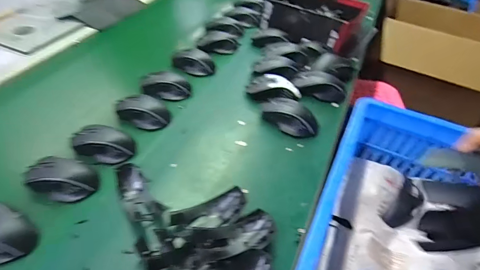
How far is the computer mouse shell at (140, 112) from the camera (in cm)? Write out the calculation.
Endpoints: (117, 101), (170, 123)
Actual size ≈ 11.4 cm
Size in pixels = √((170 − 117)² + (123 − 101)²) = 57 px
Focal length ≈ 300 px
Depth = focal length × actual size ÷ size in pixels = 300 × 11.4 ÷ 57 = 60.0 cm
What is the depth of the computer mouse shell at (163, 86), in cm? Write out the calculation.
Endpoints: (141, 80), (192, 91)
Actual size ≈ 11.5 cm
Size in pixels = √((192 − 141)² + (91 − 80)²) = 52 px
Depth = focal length × actual size ÷ size in pixels = 300 × 11.5 ÷ 52 = 66.3 cm
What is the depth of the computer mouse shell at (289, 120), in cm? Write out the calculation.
Endpoints: (265, 101), (316, 135)
Actual size ≈ 12.4 cm
Size in pixels = √((316 − 265)² + (135 − 101)²) = 61 px
Depth = focal length × actual size ÷ size in pixels = 300 × 12.4 ÷ 61 = 61.0 cm
